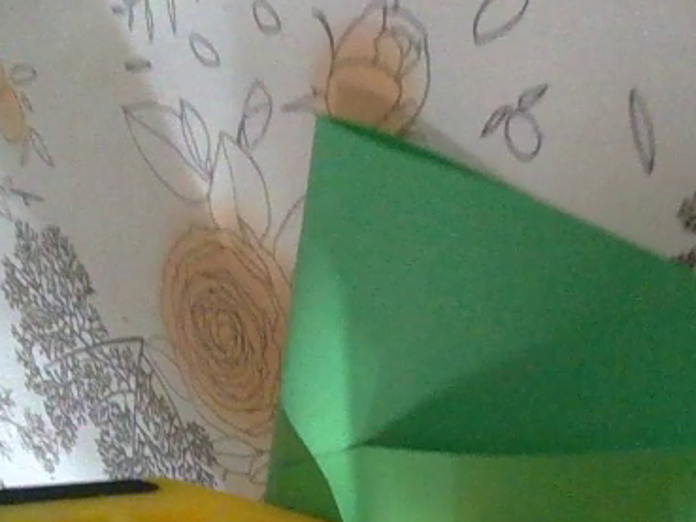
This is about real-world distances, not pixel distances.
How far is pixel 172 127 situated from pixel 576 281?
3.12 inches

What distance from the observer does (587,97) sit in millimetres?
80

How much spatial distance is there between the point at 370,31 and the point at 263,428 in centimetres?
7.2

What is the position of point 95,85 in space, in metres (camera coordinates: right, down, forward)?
(-0.047, -0.032, 0.147)

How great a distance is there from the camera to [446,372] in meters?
0.098

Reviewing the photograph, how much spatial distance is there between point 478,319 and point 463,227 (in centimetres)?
1.2

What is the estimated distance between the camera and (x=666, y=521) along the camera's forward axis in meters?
0.075

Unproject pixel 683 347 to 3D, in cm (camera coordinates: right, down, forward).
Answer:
(3.6, 0.9, 7.4)

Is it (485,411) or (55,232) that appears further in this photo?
(55,232)

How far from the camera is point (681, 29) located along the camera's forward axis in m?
0.072

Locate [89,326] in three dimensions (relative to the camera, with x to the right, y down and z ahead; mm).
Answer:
(-57, 15, 170)

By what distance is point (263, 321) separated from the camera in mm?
127

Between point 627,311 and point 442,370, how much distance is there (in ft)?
0.093

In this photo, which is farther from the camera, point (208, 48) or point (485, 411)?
point (208, 48)

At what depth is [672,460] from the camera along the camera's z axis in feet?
0.246

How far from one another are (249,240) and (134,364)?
0.170 feet

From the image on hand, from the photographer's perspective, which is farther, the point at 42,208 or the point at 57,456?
the point at 57,456

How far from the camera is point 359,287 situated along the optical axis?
0.348 feet

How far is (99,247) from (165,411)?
1.44 inches

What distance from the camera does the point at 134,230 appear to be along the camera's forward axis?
149 mm

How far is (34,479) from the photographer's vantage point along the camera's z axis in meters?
0.214

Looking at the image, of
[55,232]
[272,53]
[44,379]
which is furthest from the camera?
[44,379]

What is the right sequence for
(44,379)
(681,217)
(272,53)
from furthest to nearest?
(44,379)
(272,53)
(681,217)
